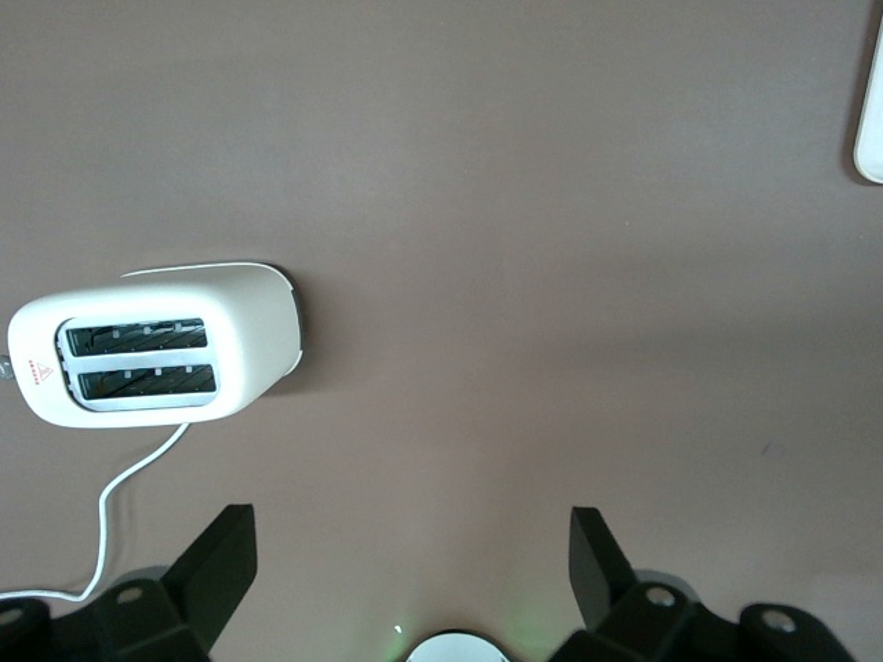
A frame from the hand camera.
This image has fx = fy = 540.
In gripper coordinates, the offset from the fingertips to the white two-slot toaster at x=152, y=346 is 26.9 centimeters left, 2.3 centimeters up and 34.4 centimeters forward.
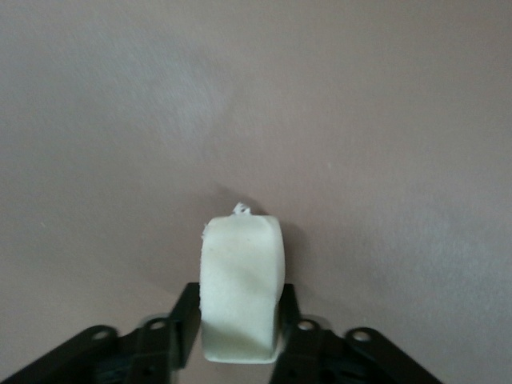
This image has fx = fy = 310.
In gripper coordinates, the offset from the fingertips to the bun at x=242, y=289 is 0.3 centimeters right, 2.5 centimeters up and 2.9 centimeters back.
